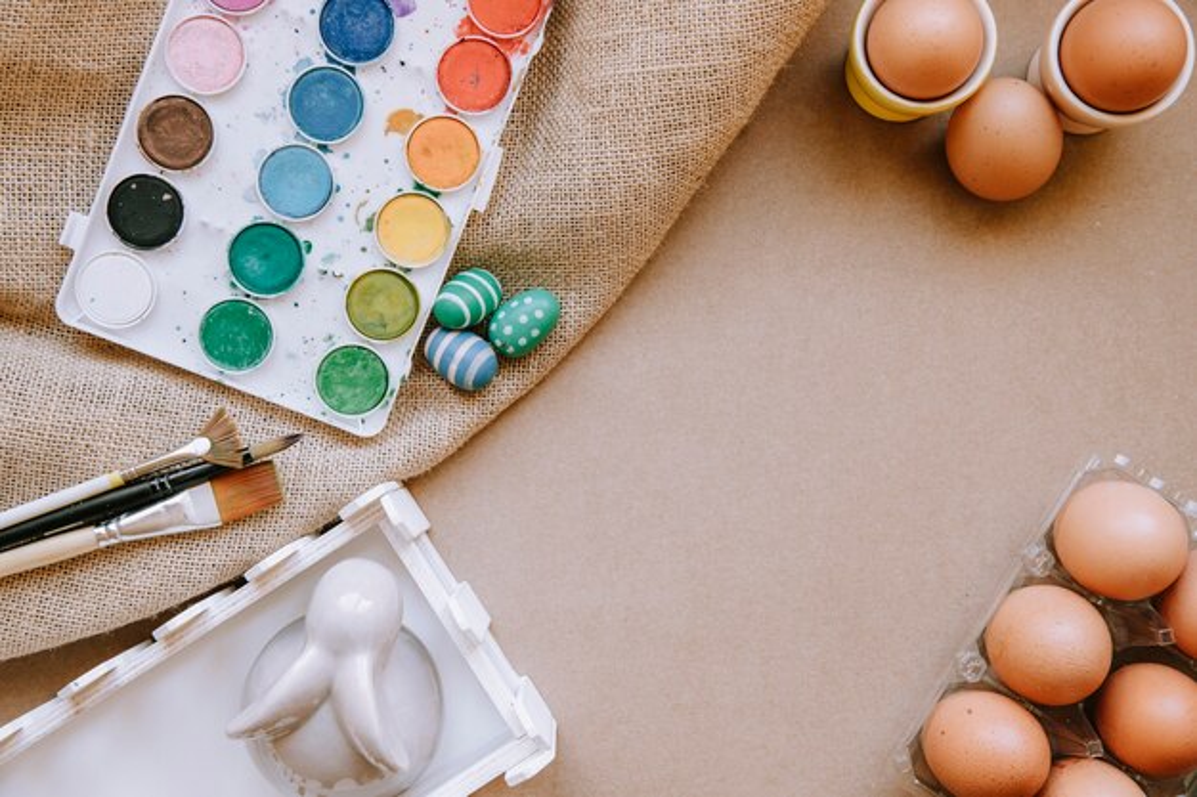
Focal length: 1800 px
How far should the jaws open to grab the blue paint pan @ 326,104? Roughly is fine.
1 in wide.
How wide does the hand have to open to take the brown egg @ 1121,539? Roughly is fine.
2 in
What's the span of the decorated easter egg @ 461,358 along its longest direction? Roughly is fine.
It comes to about 1 in.
Need the brush bristle @ 247,492's length. Roughly is fine.
1 in, roughly.
What's the distance from my viewpoint to the blue paint pan @ 326,104? Roughly is fine.
25 in.
What's the camera depth reading for the decorated easter egg @ 461,358? Roughly is fine.
The depth is 25 in.
the depth at the brown egg @ 1121,539? Roughly is fine.
Somewhere near 24 in.
